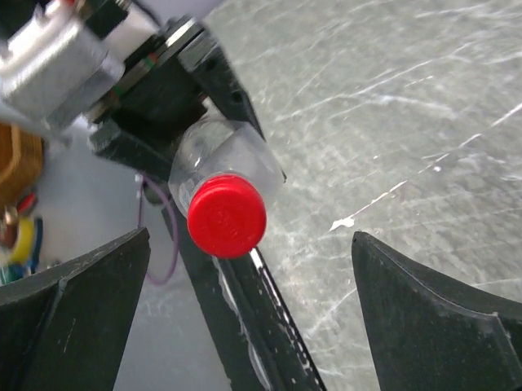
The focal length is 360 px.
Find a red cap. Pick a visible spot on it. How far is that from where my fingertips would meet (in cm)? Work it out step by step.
Where the fingertips would meet: at (248, 238), depth ≈ 14.9 cm
Red cap: at (226, 216), depth ≈ 13.8 cm
Forward = object depth − fingertip depth = 13.8 − 14.9 = -1.1 cm
Right of the fingertips ≈ -0.8 cm
Down from the fingertips ≈ -1.0 cm
Total distance = √(forward² + right² + down²) = √((-1.1)² + (-0.8)² + (-1.0)²) = 1.7 cm
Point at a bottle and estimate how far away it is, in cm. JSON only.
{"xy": [226, 181], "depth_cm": 13.9}
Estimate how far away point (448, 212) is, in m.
0.412
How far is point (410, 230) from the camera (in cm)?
42.6
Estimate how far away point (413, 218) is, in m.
0.428
